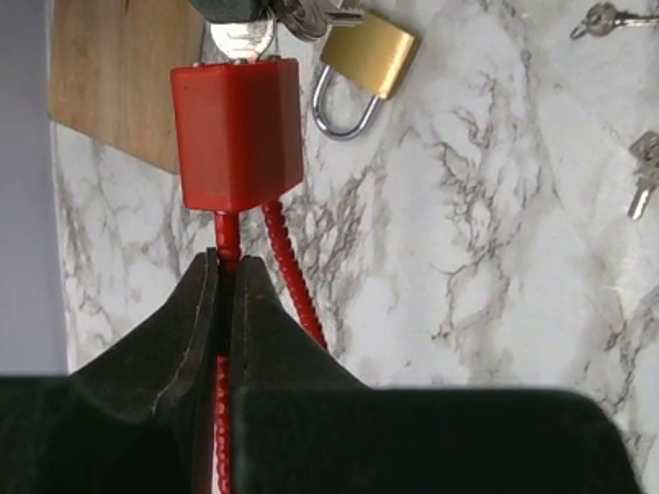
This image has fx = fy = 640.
How long is the brass padlock, as best you can tell? I need it in cm. Round it. Just the number.
=> 10
distance from camera to the small key at 605,17? I need it in cm. Round it. Just the number.
=> 38
